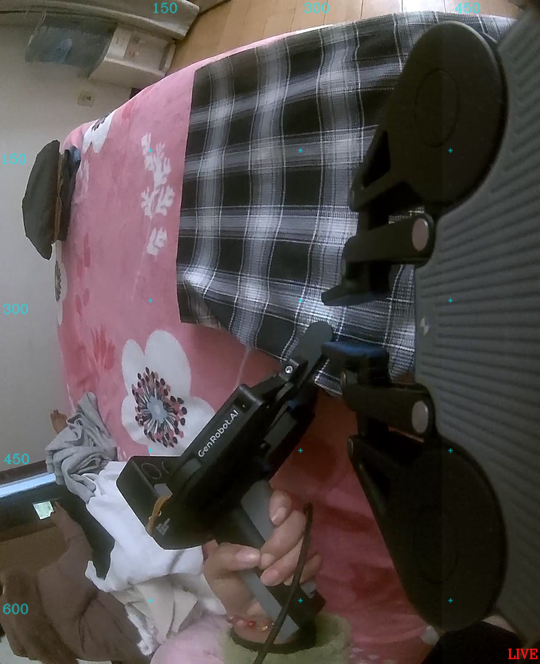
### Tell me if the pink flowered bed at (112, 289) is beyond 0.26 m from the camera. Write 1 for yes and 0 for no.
1

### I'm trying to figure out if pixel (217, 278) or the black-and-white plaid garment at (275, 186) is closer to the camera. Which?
black-and-white plaid garment at (275, 186)

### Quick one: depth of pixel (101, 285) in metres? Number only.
0.500

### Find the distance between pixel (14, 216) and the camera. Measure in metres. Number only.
1.090

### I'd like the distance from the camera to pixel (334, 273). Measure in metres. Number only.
0.192

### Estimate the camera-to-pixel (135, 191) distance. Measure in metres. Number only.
0.373

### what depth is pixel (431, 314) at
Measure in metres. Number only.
0.055

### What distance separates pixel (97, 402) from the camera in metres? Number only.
0.622

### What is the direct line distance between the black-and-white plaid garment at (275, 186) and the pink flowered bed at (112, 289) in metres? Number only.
0.359

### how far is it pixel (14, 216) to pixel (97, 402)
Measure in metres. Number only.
1.195

